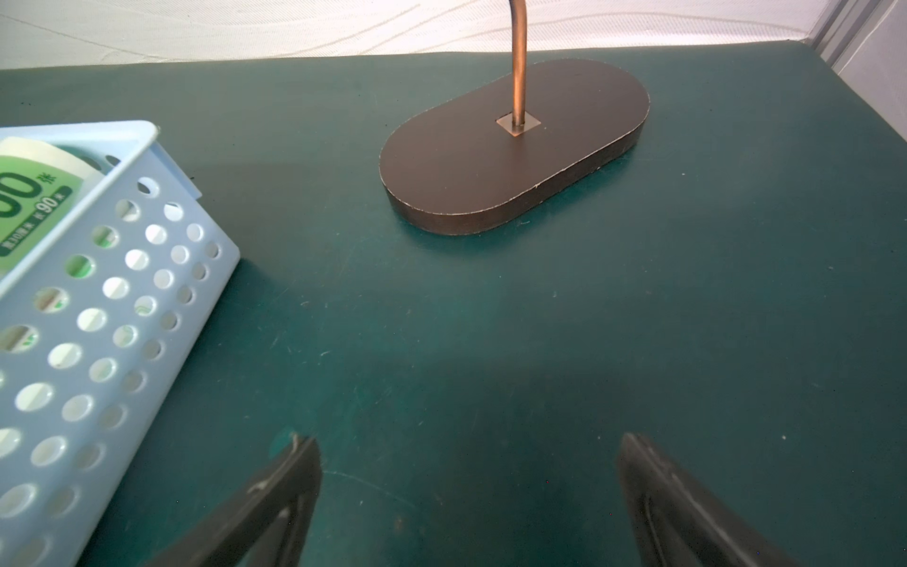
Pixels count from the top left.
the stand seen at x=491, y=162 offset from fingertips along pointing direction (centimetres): 18.2
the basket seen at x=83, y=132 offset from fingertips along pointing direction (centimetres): 11.5
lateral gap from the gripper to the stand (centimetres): 1.5 to the right
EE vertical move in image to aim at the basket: up
